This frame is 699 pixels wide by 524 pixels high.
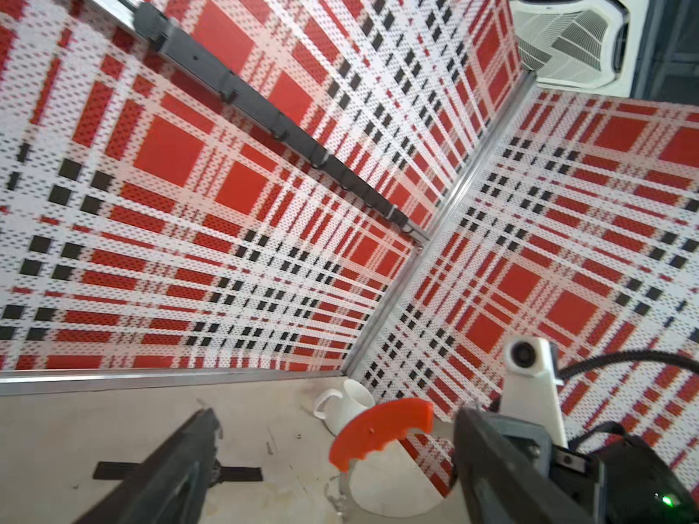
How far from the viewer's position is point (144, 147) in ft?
1.217

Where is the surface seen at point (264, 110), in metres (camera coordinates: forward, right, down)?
(0.393, -0.115, -0.192)

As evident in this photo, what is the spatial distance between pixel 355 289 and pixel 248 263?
0.333m

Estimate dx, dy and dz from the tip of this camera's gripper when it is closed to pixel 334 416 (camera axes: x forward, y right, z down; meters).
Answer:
(0.539, -0.027, 0.258)

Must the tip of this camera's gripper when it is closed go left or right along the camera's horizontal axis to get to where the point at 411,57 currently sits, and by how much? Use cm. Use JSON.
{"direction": "right", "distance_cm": 11.9}

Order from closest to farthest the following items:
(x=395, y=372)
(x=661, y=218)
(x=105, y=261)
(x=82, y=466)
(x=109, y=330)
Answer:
1. (x=82, y=466)
2. (x=105, y=261)
3. (x=109, y=330)
4. (x=661, y=218)
5. (x=395, y=372)

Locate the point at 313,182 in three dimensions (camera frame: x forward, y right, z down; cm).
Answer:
(55.4, -7.0, -14.1)

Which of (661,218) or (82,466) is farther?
(661,218)

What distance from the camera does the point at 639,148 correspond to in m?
0.660

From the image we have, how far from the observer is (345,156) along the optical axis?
1.860ft

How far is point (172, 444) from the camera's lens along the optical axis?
0.254 feet

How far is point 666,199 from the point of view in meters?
0.619

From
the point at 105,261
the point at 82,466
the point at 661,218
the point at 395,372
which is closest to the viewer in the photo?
the point at 82,466

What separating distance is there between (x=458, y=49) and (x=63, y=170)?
705 mm

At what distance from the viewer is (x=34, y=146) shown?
30.8 centimetres

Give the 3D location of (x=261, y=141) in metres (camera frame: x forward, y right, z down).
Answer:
(0.457, -0.139, -0.178)

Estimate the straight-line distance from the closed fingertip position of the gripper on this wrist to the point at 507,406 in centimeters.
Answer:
24.4

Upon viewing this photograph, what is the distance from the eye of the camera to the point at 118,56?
0.314 meters

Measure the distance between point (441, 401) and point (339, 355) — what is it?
0.306 metres

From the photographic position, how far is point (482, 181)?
0.844 metres

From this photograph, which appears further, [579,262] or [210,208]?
[579,262]

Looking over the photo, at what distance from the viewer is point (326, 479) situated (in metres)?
0.524

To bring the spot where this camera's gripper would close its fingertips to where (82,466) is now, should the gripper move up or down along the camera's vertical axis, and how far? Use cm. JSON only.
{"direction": "down", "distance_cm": 17.6}

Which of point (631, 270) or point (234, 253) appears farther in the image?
point (631, 270)

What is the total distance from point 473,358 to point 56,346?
0.830 metres

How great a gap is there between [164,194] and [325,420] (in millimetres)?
520

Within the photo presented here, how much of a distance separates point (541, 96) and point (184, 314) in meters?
0.989
